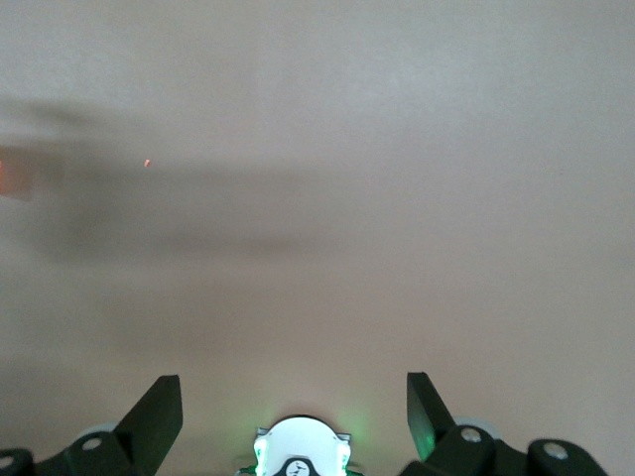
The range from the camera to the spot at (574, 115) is 55.1 cm.
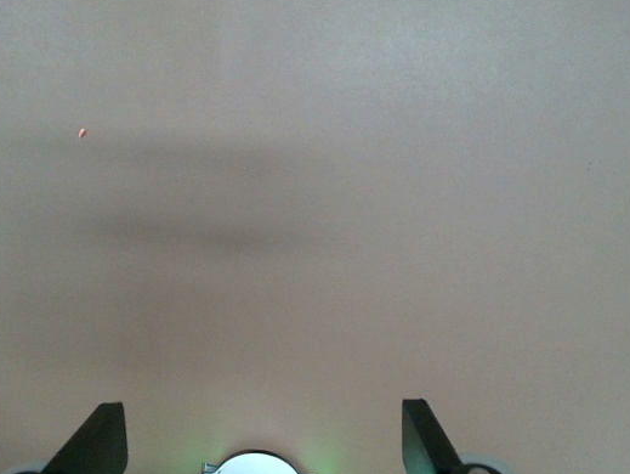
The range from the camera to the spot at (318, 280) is 63.9 cm.
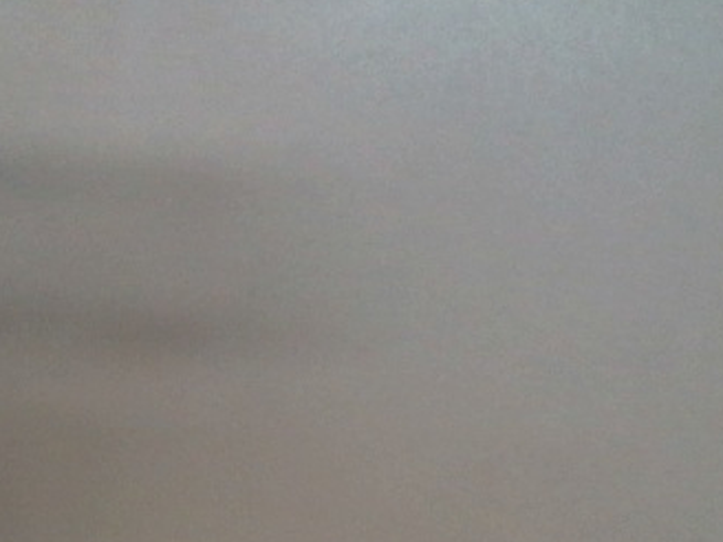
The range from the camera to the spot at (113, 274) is 60.2 cm.
